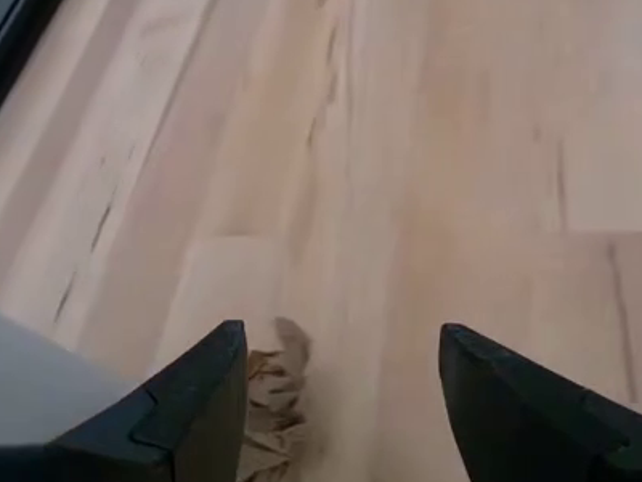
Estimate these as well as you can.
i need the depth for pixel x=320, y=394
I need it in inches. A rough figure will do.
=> 7 inches, roughly.
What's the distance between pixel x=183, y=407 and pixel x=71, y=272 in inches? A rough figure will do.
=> ~8 inches
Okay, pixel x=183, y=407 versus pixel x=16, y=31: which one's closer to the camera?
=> Pixel x=183, y=407 is nearer.
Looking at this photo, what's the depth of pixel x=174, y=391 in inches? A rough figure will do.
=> 3 inches or so.
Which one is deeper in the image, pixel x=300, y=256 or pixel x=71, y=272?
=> That's pixel x=71, y=272.
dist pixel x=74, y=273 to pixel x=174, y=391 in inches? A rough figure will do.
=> Best guess: 7 inches.
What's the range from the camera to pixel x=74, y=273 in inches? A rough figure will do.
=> Close to 9 inches.
